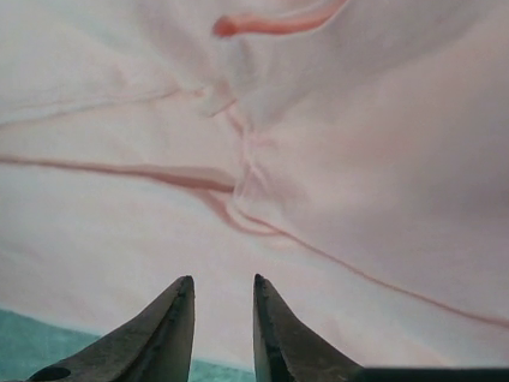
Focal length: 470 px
**Horizontal alignment with the cloth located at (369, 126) requires moving which way, left or right?**
right

**Looking down the gripper's axis, how far ahead of the tips is the cloth? In mm, please. Roughly is fine. Just the number.**
68

